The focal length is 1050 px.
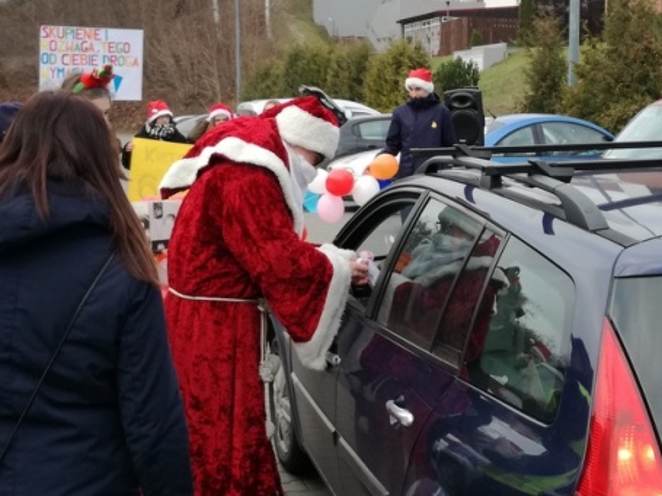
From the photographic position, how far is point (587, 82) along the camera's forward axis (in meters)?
18.5

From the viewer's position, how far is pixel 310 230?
1410 cm

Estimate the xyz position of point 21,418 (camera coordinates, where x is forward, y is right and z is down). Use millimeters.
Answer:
(2320, -651, 360)

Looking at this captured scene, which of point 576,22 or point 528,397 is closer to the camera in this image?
point 528,397

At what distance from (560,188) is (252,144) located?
145 centimetres

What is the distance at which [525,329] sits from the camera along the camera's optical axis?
263 cm

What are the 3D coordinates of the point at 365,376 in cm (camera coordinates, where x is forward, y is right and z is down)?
(369, 12, 45)

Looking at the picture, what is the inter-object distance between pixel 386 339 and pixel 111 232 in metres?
1.45

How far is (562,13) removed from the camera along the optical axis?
44123 millimetres

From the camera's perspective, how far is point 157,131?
1125 cm

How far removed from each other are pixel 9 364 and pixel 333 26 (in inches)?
2661

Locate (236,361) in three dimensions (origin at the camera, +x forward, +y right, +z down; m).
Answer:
(3.93, -0.34, 0.42)

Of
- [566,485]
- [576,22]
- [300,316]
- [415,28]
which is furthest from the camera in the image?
[415,28]

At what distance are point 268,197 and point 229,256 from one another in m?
0.30

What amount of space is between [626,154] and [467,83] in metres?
20.5

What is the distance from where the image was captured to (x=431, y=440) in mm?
2906

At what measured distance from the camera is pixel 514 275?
9.14ft

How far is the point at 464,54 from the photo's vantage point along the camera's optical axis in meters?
45.7

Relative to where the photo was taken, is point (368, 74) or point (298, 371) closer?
point (298, 371)

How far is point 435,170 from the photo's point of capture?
405 cm

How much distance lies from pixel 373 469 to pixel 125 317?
4.68ft

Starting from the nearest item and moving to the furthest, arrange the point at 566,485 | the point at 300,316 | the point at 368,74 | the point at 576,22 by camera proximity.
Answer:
the point at 566,485 < the point at 300,316 < the point at 576,22 < the point at 368,74
